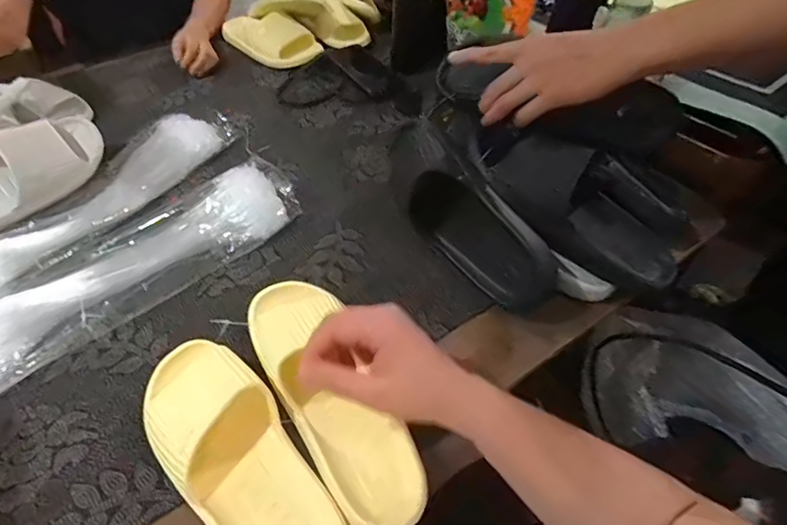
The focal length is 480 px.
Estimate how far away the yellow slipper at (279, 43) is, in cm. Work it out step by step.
Edge pixels: (221, 29), (323, 51)
Physical span across the line of sight ~ 21.9 cm
Apparent span = sqrt((323 - 221)**2 + (51 - 29)**2) = 104 px
Depth = focal length * physical span / apparent span = 480 * 21.9 / 104 = 101.1 cm
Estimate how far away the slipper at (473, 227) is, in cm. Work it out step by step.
Edge pixels: (394, 138), (543, 302)
Physical span across the line of sight ~ 24.8 cm
Apparent span = sqrt((543 - 394)**2 + (302 - 138)**2) = 222 px
Depth = focal length * physical span / apparent span = 480 * 24.8 / 222 = 53.6 cm
